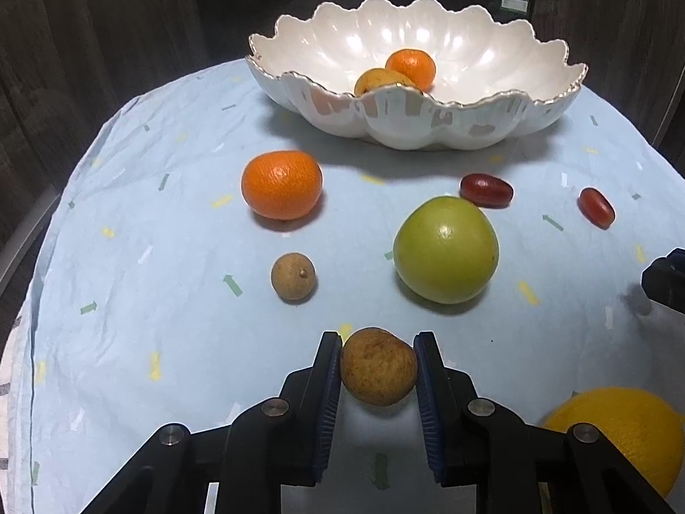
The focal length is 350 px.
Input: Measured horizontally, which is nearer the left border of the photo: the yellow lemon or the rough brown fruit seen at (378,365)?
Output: the rough brown fruit
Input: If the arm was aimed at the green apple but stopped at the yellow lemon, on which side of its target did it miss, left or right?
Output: right
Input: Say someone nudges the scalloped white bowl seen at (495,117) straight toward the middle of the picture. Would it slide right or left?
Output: left
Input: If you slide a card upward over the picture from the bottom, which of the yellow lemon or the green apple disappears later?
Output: the green apple
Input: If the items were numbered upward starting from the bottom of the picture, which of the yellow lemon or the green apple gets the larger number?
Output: the green apple
